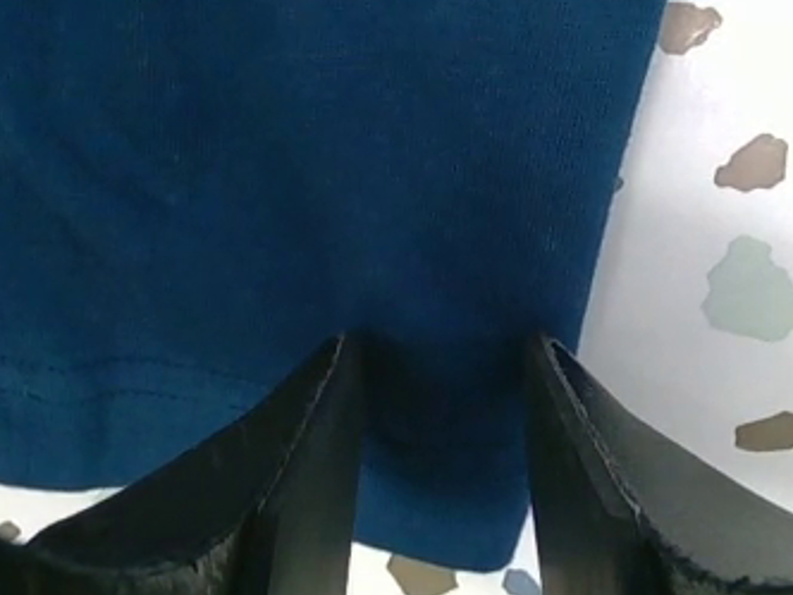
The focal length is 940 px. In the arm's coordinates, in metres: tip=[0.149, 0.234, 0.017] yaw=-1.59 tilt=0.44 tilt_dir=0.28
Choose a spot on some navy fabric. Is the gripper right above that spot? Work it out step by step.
Navy fabric: at (151, 27)
Spot straight below the gripper: (442, 351)
Gap right in the picture ≈ -0.040 m
Gap up in the picture ≈ 0.051 m
Picture right, in the arm's axes = (cos(yaw), sin(yaw)) = (cos(-1.59), sin(-1.59)) = (-0.019, -1.000)
Picture up, in the arm's axes = (-sin(yaw), cos(yaw)) = (1.000, -0.019)
Move = gap right · picture right + gap up · picture up = -0.040 · (-0.019, -1.000) + 0.051 · (1.000, -0.019) = (0.052, 0.039) m
New position = tip + move = (0.149, 0.234) + (0.052, 0.039) = (0.201, 0.273) m
Length of the move = √(0.052² + 0.039²) = 0.065 m
Lined up (within 0.02 m)? 0.065 ≥ 0.02, so no
